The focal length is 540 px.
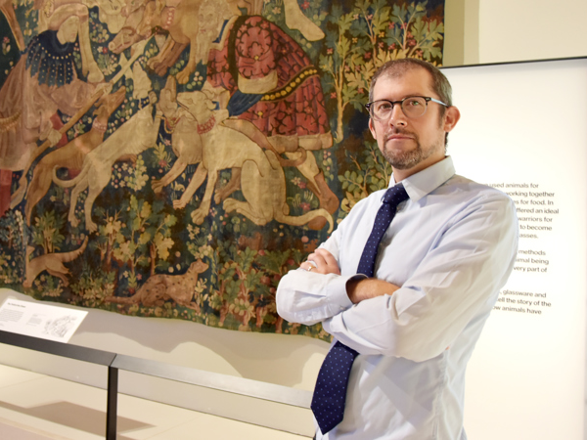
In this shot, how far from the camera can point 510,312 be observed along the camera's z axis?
192 cm

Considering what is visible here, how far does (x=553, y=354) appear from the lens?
1866mm

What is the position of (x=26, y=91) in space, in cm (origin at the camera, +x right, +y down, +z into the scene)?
(-185, -89, 370)

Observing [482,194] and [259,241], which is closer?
[482,194]

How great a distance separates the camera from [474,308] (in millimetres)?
1226

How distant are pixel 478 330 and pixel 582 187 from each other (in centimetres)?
85

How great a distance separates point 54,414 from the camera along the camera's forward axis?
2847 millimetres

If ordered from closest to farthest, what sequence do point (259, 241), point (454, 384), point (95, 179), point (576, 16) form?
point (454, 384) → point (576, 16) → point (259, 241) → point (95, 179)

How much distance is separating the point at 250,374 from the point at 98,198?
58.6 inches

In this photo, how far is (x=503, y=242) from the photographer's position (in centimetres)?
124

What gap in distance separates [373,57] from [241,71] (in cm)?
73

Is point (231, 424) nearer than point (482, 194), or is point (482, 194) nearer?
point (482, 194)

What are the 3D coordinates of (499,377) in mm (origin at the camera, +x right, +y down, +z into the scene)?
(728, 559, 1929)

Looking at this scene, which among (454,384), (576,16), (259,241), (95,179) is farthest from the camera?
(95,179)

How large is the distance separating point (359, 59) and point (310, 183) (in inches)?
25.4

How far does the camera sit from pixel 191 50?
3.07m

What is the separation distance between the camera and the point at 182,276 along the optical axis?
3.09m

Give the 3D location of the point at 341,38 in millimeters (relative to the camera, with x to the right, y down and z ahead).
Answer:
(236, -888, 2644)

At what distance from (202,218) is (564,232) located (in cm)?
187

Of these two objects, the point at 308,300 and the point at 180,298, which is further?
the point at 180,298

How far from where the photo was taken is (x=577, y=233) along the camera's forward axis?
1857 millimetres

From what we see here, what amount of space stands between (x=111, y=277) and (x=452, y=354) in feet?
8.34

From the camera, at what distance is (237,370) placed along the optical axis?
2.94 meters
